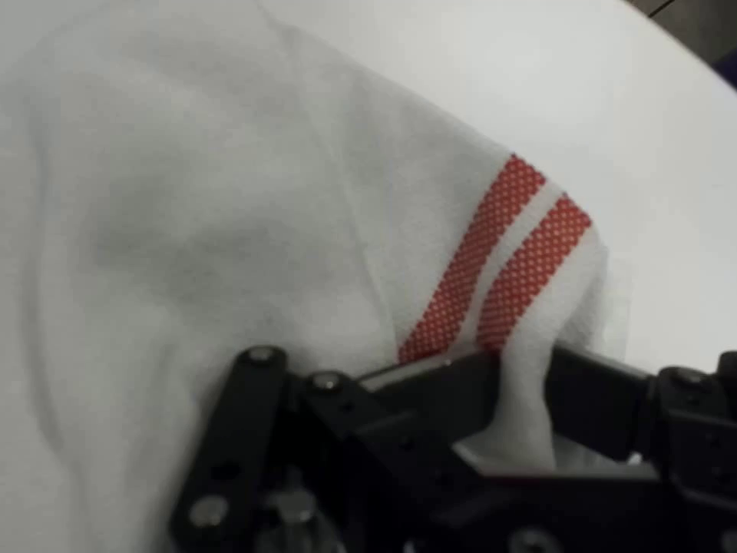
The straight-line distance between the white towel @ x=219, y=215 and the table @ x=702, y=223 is 0.14 m.
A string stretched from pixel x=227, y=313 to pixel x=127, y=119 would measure 0.05 m.
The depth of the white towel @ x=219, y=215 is 0.13 m.
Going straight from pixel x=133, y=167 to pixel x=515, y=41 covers 0.11 m.
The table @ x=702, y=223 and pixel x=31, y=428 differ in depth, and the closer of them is pixel x=31, y=428.
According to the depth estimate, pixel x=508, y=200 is 0.14 m from the camera.
